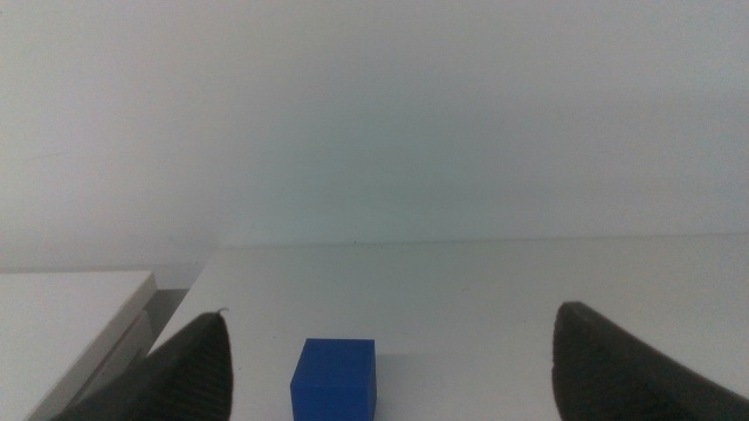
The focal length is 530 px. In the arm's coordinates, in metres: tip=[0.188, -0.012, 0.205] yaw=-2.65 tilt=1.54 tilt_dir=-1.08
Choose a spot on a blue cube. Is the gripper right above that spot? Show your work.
Blue cube: at (334, 384)
Where the gripper would land: below the picture
Gap right in the picture ≈ -0.028 m
Gap up in the picture ≈ 0.166 m
Picture right, in the arm's axes = (cos(yaw), sin(yaw)) = (cos(-2.65), sin(-2.65)) = (-0.882, -0.472)
Picture up, in the arm's axes = (-sin(yaw), cos(yaw)) = (0.472, -0.882)
Move = gap right × picture right + gap up × picture up = -0.028 × (-0.882, -0.472) + 0.166 × (0.472, -0.882) = (0.103, -0.133) m
New position = tip + move = (0.188, -0.012) + (0.103, -0.133) = (0.291, -0.145) m
Distance to move = √(0.103² + (-0.133)²) = 0.168 m
Lined up (within 0.02 m)? 0.168 ≥ 0.02, so no
